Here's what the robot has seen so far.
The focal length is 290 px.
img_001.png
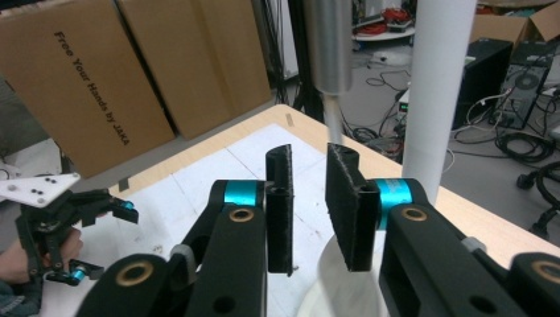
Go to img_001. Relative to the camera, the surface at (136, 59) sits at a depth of 1.73 m.
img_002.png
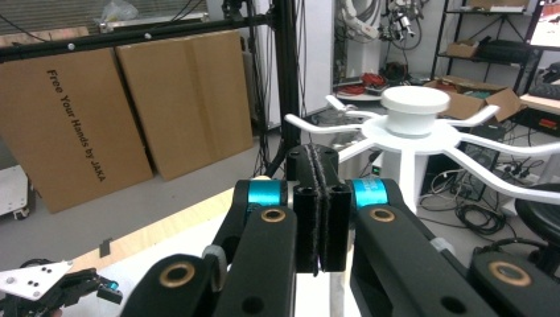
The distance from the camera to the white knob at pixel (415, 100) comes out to 0.11 m.
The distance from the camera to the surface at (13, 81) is 1.44 m.
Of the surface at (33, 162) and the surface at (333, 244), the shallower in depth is the surface at (333, 244).
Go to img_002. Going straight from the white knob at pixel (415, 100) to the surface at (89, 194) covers 2.19 m.
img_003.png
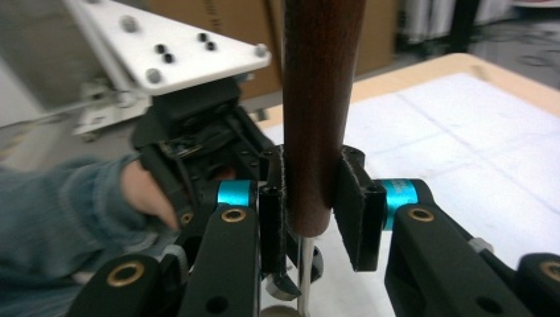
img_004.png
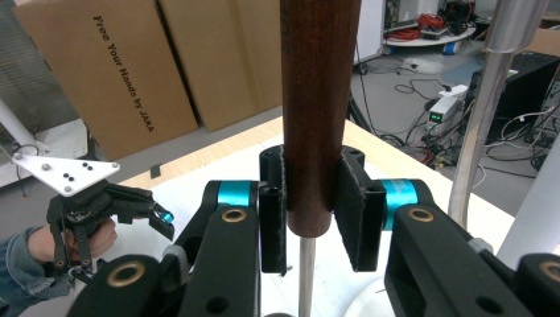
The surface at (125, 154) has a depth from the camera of 1.92 m.
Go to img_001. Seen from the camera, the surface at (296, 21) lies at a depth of 1.34 m.
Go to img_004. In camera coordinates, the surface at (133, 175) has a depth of 1.74 m.
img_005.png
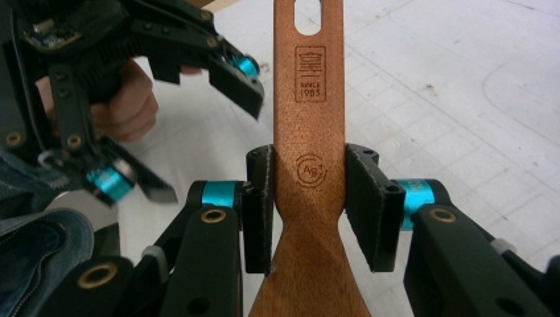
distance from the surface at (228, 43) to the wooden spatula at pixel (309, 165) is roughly 0.12 m
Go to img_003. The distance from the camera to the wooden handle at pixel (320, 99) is 0.08 m.
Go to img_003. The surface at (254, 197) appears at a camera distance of 0.08 m.
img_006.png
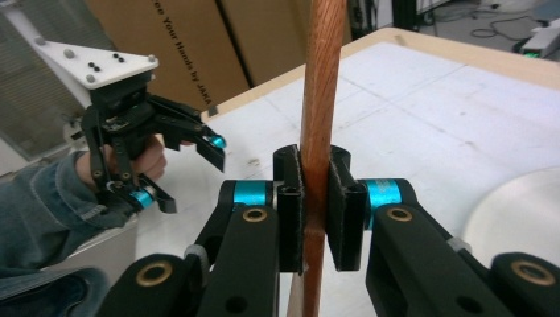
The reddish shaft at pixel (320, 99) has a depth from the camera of 0.08 m.
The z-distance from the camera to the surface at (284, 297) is 0.23 m.
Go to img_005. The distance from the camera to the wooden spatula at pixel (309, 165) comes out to 0.09 m.
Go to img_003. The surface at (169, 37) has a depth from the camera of 0.14 m.
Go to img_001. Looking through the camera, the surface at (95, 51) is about 1.59 m away.
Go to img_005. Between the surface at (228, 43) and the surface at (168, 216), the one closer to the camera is the surface at (228, 43).
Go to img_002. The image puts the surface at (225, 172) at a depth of 2.07 m.
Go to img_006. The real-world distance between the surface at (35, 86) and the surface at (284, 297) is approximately 2.78 m.
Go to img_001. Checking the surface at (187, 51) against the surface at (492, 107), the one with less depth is the surface at (492, 107).
